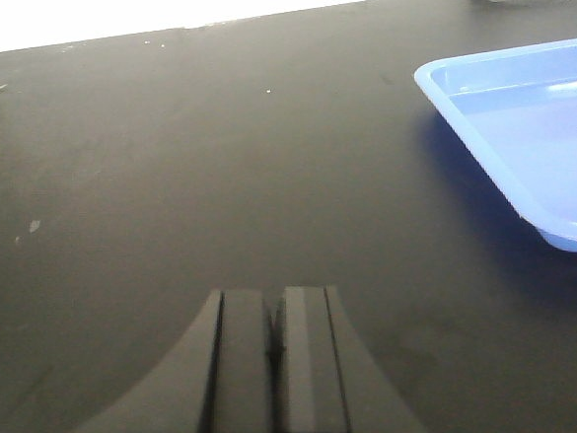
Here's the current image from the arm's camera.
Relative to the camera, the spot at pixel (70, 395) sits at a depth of 24.3cm.
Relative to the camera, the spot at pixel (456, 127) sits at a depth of 34.0cm.
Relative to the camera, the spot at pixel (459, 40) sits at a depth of 55.7cm.
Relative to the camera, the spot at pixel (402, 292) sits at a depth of 27.2cm.
